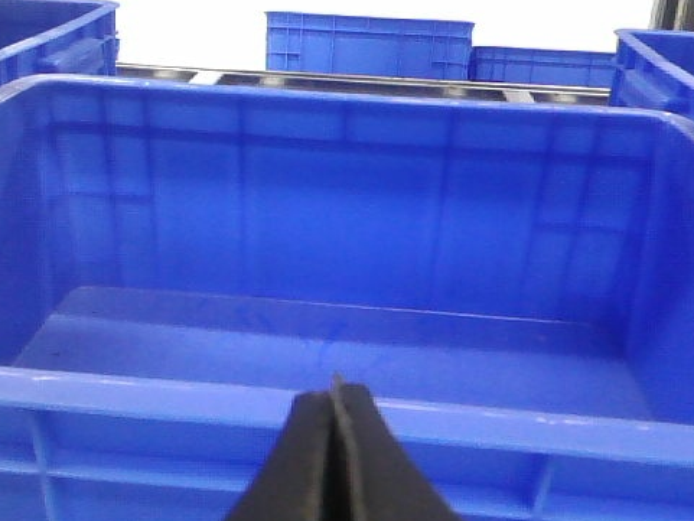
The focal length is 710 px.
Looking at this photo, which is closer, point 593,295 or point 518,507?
point 518,507

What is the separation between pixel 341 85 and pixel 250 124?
681 mm

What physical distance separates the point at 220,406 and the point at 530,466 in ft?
0.28

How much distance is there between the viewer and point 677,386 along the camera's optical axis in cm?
41.7

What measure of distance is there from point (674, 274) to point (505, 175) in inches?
4.68

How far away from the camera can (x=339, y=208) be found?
19.46 inches

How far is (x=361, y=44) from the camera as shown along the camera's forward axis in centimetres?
146.1

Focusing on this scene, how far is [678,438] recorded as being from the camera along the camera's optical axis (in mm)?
188

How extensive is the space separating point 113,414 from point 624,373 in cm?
38.2

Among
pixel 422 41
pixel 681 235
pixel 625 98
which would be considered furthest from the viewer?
pixel 422 41

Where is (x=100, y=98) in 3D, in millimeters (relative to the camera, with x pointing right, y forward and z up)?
(-164, 467, 108)

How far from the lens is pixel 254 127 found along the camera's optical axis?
471 millimetres

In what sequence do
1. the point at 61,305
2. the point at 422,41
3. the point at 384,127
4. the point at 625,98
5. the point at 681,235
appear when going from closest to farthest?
1. the point at 681,235
2. the point at 384,127
3. the point at 61,305
4. the point at 625,98
5. the point at 422,41

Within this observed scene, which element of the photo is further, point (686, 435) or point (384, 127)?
point (384, 127)

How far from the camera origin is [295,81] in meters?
1.13

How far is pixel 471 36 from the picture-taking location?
4.741 feet

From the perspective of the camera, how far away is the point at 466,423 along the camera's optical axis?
189 mm

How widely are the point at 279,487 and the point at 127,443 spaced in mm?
130

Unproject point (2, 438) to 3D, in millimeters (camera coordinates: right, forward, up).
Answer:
(-96, 198, -50)

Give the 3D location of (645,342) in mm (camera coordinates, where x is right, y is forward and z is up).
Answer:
(189, 464, -52)

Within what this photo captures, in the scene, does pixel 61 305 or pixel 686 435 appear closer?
pixel 686 435

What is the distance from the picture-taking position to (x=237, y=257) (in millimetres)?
516

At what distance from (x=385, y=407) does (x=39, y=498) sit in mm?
106
